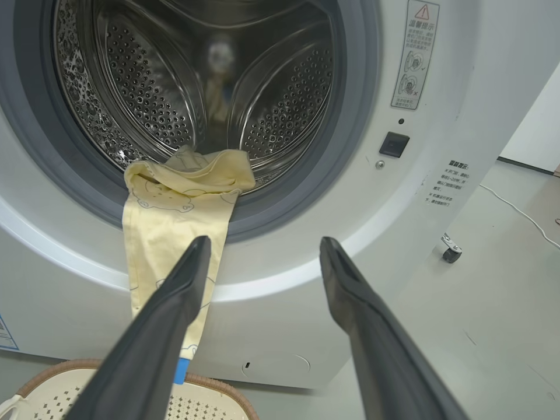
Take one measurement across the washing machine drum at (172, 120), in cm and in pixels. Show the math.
Actual span ≈ 32.0 cm
Edges: (10, 120), (364, 120)
Apparent span = 364 − 10 = 354 px
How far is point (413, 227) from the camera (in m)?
0.307
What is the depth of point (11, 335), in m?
0.367
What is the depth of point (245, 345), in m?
0.416
